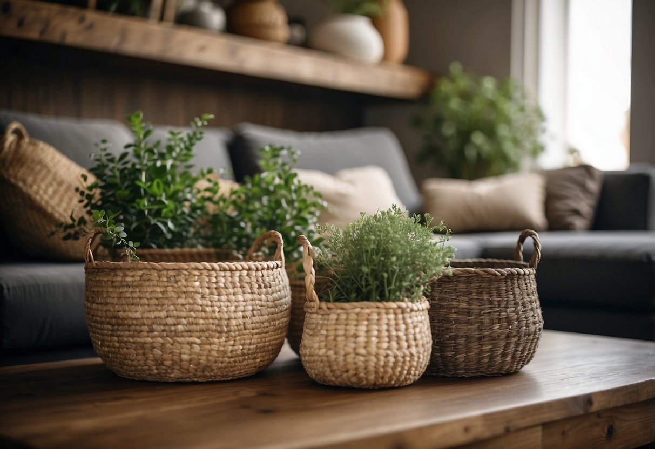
Q1. How big is the depth gap between the dark gray pillow at pixel x=329, y=153 and the dark woven basket at pixel x=486, y=314? (in feet) Answer in a sentence.
A1. Compared with the dark woven basket at pixel x=486, y=314, the dark gray pillow at pixel x=329, y=153 is farther from the lens by 5.3 ft.

Q2. How big is the depth gap between the white ceramic vase at pixel x=348, y=37 and the seagrass basket at pixel x=187, y=315? (in feet) Answer in a sentence.
A2. Compared with the seagrass basket at pixel x=187, y=315, the white ceramic vase at pixel x=348, y=37 is farther from the lens by 7.2 ft.

Q3. How big is the depth gap between point x=347, y=104 and point x=396, y=246? (in feet) Answer in a sentence.
A3. Compared with point x=396, y=246, point x=347, y=104 is farther from the lens by 9.4 ft.

Q4. Distance from camera to the beige throw pillow at pixel x=488, y=203: does it exceed 7 ft? Reply YES or NO.
A4. YES.

Q5. For this image, determine the depth of point x=85, y=98. (in feet) Answer in a sentence.
A5. Point x=85, y=98 appears at a camera distance of 11.7 ft.

Q6. What is the direct line distance between the dark woven basket at pixel x=486, y=314 and the dark gray pillow at pixel x=329, y=153? (in feet) Answer in a sentence.
A6. The Euclidean distance from the dark woven basket at pixel x=486, y=314 to the dark gray pillow at pixel x=329, y=153 measures 5.5 ft.

